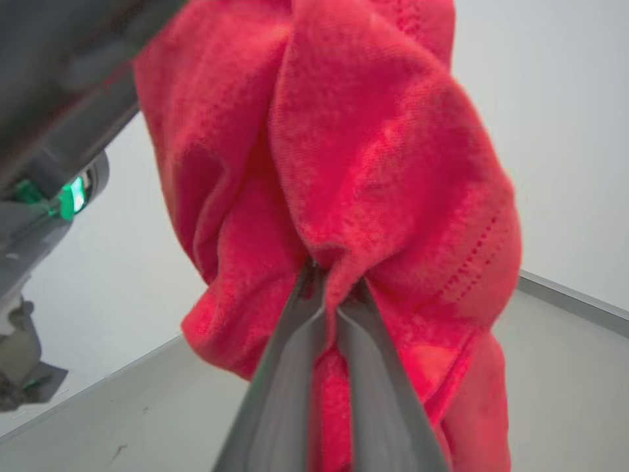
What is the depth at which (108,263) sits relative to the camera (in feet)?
1.975

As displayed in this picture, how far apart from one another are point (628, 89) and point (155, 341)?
0.954 m

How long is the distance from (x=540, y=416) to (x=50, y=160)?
0.733m

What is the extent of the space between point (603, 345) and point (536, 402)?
0.708 ft

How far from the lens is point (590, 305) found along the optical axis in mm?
636

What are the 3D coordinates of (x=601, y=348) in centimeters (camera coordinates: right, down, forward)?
(58.0, 22.7, 62.2)

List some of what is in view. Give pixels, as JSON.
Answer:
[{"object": "cloth", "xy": [362, 201]}]

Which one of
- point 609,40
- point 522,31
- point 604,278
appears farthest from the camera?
point 604,278

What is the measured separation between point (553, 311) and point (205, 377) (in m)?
0.777

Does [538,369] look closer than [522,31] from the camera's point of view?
No

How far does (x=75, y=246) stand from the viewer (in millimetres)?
549

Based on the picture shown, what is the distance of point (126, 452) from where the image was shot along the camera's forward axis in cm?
51.9

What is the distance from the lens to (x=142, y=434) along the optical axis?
1.796ft

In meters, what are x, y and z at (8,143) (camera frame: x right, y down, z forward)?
(-0.046, -0.014, 0.047)

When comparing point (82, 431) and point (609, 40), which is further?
point (82, 431)

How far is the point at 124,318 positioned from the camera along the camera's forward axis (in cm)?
63.3

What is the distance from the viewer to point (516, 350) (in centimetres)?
65.4

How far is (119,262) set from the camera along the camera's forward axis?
0.618 meters
